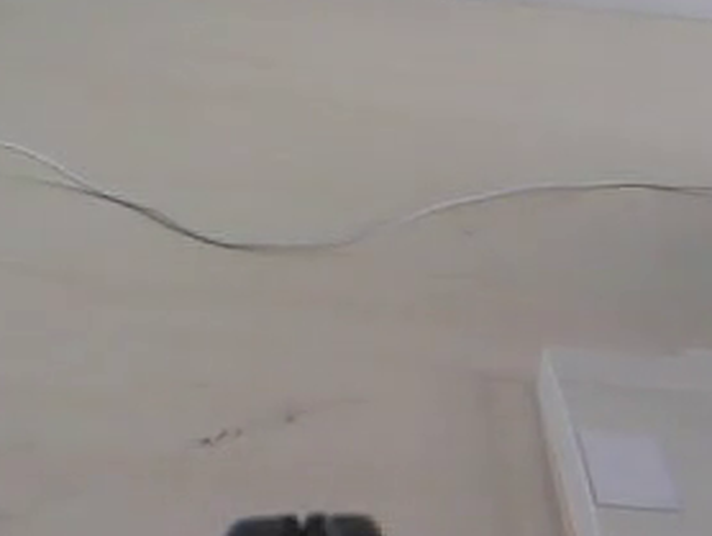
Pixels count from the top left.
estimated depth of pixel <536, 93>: 61 centimeters
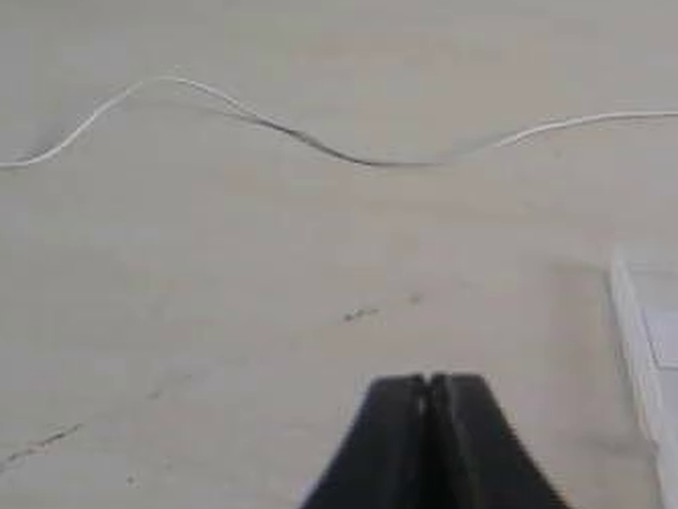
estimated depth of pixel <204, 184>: 46 centimeters
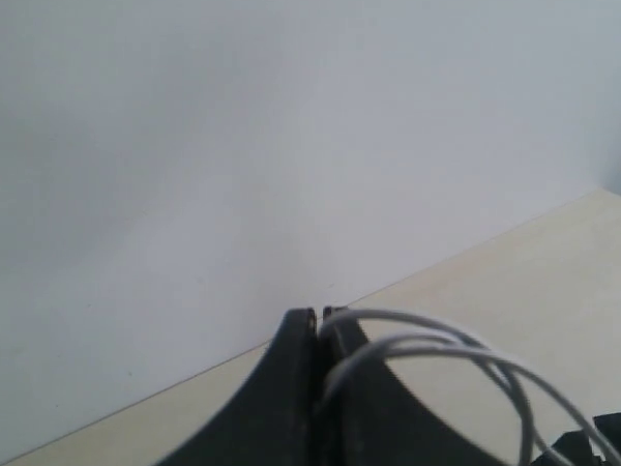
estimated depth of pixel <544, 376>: 58 centimeters
